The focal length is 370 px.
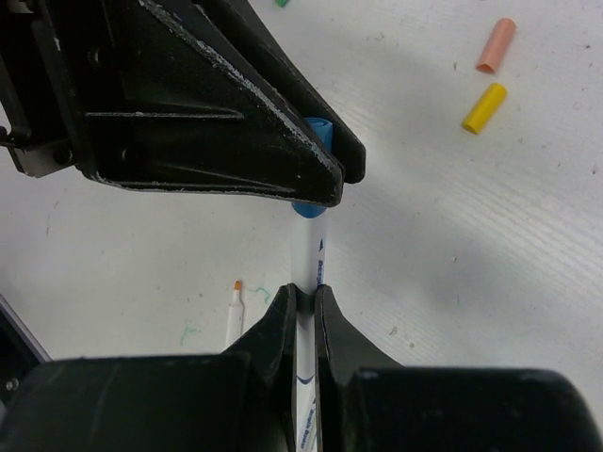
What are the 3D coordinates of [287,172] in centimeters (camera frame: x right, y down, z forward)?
(-0.6, -1.7, 10.8)

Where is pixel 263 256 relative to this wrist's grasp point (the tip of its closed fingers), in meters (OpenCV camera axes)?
(-0.036, 0.002, 0.154)

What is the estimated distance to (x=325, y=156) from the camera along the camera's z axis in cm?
10.3

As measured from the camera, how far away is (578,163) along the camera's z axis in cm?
21.8

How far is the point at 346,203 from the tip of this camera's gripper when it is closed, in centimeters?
13.6

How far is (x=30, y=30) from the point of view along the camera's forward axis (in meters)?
0.104

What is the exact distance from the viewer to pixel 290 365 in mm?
75

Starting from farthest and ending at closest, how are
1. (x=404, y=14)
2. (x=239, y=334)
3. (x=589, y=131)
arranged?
(x=239, y=334), (x=404, y=14), (x=589, y=131)

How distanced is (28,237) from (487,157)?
0.493 metres

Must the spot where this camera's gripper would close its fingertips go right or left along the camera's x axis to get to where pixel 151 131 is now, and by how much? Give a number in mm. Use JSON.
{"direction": "left", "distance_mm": 49}

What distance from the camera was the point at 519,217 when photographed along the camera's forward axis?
0.754 ft

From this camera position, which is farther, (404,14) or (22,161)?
(404,14)

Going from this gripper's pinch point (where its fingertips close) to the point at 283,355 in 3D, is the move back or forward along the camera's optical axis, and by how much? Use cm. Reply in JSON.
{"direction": "back", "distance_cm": 7.0}

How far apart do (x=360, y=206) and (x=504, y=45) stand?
5.38 inches

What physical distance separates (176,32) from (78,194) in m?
0.372

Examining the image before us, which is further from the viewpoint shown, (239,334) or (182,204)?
(182,204)

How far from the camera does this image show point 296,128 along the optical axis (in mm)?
101

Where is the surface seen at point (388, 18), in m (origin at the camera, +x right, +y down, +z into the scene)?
(0.058, -0.155, 0.266)

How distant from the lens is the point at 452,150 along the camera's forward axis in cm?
24.7

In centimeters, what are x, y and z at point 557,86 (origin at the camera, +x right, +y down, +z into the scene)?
(15.1, -8.9, 22.3)

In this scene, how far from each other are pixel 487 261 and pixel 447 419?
0.755 feet

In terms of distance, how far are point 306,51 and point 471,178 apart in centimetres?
16.1

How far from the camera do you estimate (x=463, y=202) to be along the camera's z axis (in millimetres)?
244

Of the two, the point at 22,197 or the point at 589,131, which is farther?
the point at 22,197

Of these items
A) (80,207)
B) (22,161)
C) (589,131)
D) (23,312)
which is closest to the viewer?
(22,161)

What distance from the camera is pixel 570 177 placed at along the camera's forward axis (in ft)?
0.720

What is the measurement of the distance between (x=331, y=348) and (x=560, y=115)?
225 mm
